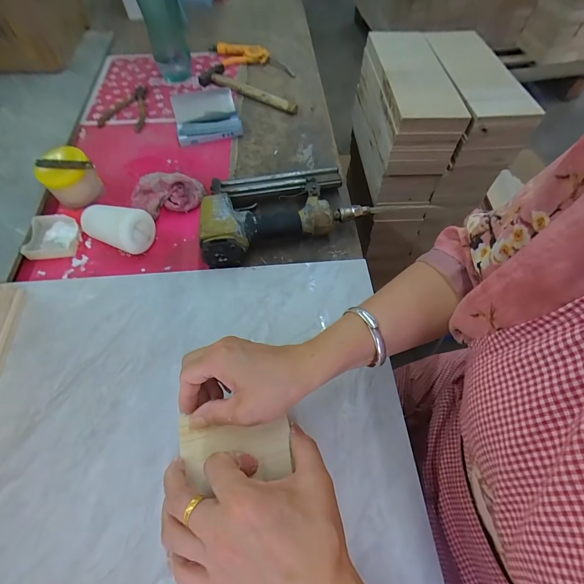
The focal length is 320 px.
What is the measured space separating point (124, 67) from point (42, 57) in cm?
16.6

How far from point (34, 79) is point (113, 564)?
0.94 meters

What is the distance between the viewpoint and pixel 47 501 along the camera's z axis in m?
0.32

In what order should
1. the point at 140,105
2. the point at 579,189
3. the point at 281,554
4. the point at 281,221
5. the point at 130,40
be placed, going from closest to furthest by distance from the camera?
1. the point at 579,189
2. the point at 281,554
3. the point at 281,221
4. the point at 140,105
5. the point at 130,40

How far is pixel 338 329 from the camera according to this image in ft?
0.95

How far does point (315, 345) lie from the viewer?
0.28m

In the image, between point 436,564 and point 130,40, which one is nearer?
point 436,564

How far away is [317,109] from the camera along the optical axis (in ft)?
2.20

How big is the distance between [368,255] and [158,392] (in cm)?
51.2

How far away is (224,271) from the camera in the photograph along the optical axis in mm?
457

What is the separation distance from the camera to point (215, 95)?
67.4cm

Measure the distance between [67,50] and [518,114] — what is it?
92.9cm

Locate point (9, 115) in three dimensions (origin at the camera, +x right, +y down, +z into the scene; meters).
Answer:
(-0.578, -0.361, 0.651)

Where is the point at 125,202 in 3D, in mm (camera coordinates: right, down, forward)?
(-300, -160, 572)

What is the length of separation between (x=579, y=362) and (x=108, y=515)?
40.6 centimetres

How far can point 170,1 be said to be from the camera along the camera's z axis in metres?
0.63

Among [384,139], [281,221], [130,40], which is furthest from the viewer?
[130,40]

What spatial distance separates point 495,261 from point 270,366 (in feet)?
0.64

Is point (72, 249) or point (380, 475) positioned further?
point (72, 249)

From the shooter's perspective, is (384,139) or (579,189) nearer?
(579,189)

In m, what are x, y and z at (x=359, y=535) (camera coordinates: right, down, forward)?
(0.064, 0.231, 0.301)

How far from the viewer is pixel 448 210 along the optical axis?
24.10 inches

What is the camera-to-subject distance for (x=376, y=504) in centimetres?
31.8
